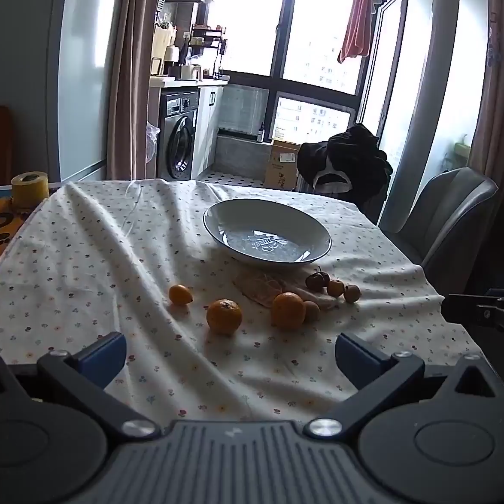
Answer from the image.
Question: If the camera pans steadily, which direction, right or left, makes the yellow tape roll drop out of view soonest?
a) right
b) left
Answer: a)

Question: If a cloth were dragged sideways across the view toward the left, which would be the final one it met, the yellow tape roll or the small orange fruit at (225, 316)?
a) the yellow tape roll
b) the small orange fruit
Answer: a)

Question: Sorting items by how far they are from the camera, farthest first, does the small orange fruit at (225, 316) come after the yellow tape roll?
a) no
b) yes
Answer: b)

